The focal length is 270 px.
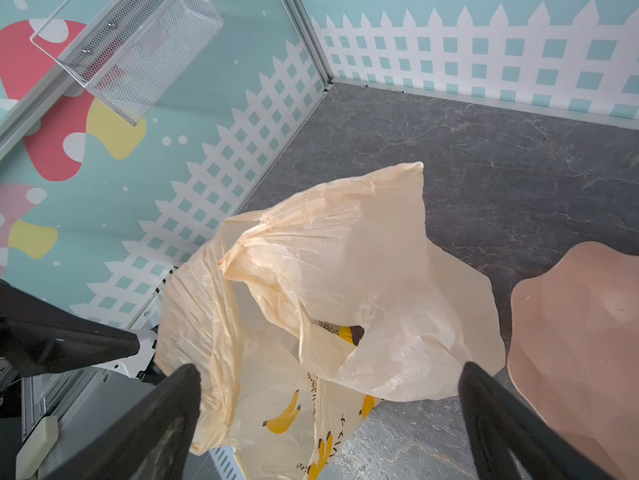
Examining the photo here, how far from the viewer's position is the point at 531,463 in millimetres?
60

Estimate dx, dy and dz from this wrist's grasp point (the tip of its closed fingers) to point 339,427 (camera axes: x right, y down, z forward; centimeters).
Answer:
(1.7, 12.8, 17.9)

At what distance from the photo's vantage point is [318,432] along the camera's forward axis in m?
0.234

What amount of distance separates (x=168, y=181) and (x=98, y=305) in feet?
1.121

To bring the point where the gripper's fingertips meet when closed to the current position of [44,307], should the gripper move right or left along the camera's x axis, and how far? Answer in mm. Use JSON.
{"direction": "left", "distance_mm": 171}

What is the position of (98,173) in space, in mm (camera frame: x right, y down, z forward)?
(-478, -134, 595)

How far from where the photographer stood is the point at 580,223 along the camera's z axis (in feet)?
1.287

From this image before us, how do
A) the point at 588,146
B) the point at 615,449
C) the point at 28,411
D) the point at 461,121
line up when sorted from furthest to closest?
the point at 28,411 → the point at 461,121 → the point at 588,146 → the point at 615,449

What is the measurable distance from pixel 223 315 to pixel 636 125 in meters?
0.656

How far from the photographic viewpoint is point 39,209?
55.9 cm

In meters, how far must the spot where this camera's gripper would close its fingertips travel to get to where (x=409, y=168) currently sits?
0.132

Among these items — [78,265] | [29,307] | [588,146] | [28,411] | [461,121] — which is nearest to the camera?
[29,307]

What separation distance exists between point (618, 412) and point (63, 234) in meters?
0.962

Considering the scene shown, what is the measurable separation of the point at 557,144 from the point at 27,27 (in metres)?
0.910

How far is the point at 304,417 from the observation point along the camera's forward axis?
316mm

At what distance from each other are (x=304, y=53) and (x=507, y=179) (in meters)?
0.657

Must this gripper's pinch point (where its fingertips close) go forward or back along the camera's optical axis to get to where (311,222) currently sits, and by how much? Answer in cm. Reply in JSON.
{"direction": "forward", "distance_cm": 4.9}

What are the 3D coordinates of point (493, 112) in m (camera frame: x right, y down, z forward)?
(0.357, -0.243, 0.529)

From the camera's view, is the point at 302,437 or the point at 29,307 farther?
the point at 302,437

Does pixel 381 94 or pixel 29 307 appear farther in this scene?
pixel 381 94

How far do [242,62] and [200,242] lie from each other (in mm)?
480

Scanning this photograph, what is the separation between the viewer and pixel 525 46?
451 mm

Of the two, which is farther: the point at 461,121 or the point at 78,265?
the point at 78,265

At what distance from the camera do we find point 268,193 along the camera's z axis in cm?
74.3

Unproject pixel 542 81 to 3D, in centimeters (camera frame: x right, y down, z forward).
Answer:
(41.6, -27.6, 47.6)

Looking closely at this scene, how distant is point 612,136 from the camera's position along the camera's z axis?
0.416 m

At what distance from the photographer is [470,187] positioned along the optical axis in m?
0.492
